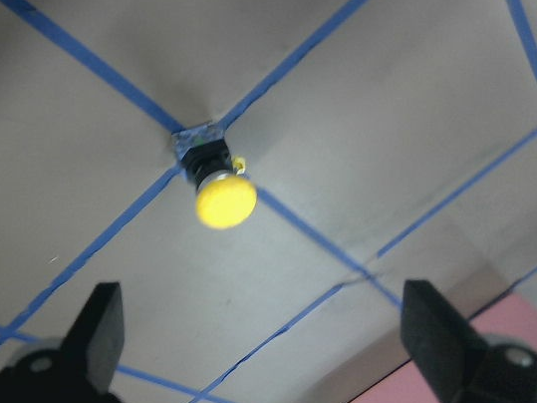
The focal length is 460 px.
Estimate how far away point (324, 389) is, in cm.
52.4
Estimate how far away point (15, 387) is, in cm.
9.2
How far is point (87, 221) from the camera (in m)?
0.33
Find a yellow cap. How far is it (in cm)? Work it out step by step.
Position in the image: (226, 200)
Edge pixels: (197, 212), (256, 192)
Apparent size = sqrt((256 - 197)^2 + (212 - 192)^2) = 62 px
True size: about 3.9 cm
Distance = focal length * true size / apparent size = 460 * 3.9 / 62 = 28.9 cm
